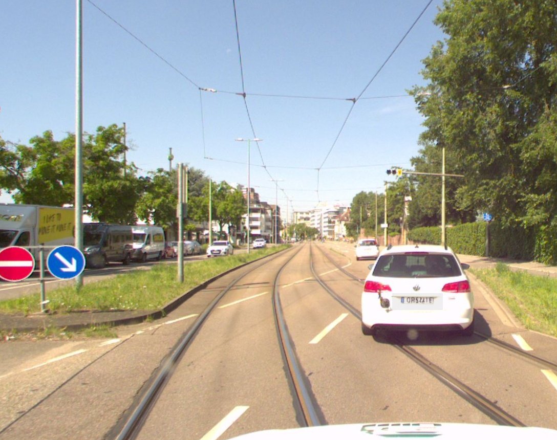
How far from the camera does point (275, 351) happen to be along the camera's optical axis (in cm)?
709

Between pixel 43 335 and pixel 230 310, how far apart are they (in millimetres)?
3726

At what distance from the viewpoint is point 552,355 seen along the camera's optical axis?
587 cm

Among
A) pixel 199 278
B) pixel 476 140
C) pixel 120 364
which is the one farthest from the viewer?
pixel 476 140

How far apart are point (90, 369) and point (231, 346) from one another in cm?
180

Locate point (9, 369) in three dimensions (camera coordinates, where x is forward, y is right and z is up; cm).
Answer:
(692, -312, -180)

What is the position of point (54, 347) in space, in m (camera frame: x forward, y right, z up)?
(8.02, -3.06, -1.82)

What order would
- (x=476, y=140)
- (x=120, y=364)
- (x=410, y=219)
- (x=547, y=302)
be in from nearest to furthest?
(x=120, y=364) < (x=547, y=302) < (x=476, y=140) < (x=410, y=219)

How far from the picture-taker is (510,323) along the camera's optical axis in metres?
8.23

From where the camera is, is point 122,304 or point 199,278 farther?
point 199,278

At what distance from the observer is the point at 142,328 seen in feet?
31.1

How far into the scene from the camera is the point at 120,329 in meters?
9.46

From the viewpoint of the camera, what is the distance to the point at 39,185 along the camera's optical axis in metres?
30.2

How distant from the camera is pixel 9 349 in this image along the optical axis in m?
8.16

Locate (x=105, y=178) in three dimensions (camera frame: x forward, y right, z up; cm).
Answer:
(3845, -1136, 275)

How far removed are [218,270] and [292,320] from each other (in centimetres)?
1269

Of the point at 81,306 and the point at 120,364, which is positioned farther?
the point at 81,306

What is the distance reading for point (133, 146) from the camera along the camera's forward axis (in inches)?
1494

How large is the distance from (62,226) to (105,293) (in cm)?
1506

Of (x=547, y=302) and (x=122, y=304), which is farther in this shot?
(x=122, y=304)

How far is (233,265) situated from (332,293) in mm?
12808

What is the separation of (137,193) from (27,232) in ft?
52.1

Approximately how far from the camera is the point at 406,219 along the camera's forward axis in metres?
64.0
